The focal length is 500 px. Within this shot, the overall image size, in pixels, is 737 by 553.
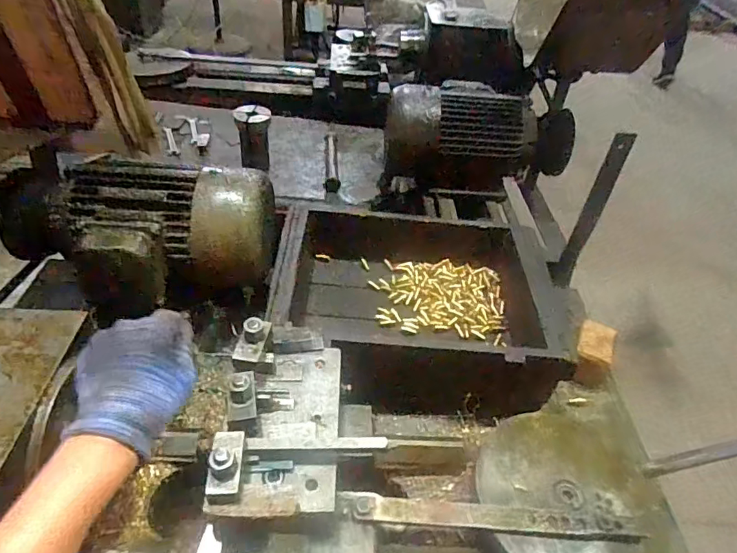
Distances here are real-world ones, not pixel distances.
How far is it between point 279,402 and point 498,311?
1.561ft

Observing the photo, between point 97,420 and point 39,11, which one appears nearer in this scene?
point 97,420

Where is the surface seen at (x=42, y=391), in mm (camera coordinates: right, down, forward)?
(-248, 88, 381)

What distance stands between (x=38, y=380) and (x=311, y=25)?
8.598ft

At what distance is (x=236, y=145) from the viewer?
1000 millimetres

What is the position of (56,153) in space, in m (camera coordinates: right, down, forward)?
(-0.518, -0.204, 0.833)

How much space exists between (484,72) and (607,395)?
0.794 m

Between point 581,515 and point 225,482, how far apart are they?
1.134 ft

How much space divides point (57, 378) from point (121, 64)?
509 millimetres

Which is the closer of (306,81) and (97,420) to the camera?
(97,420)

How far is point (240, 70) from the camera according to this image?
51.83 inches

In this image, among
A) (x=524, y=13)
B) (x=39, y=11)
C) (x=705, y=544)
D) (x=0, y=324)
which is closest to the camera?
(x=0, y=324)

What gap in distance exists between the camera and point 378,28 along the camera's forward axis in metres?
2.478

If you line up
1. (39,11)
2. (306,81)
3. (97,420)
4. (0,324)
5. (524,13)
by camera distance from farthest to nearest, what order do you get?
(306,81) > (524,13) > (39,11) > (0,324) > (97,420)

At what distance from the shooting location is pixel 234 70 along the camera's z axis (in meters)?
1.305

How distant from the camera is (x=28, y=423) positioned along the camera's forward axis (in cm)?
36.5

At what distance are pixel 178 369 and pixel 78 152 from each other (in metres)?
0.621

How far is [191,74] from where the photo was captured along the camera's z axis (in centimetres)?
126.3

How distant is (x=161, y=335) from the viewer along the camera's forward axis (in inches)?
14.30

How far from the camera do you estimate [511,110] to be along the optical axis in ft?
3.006

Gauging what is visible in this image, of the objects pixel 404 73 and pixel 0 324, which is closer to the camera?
pixel 0 324

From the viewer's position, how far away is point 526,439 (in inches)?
21.95

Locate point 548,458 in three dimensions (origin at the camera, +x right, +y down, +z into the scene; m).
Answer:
(0.196, 0.198, 0.545)
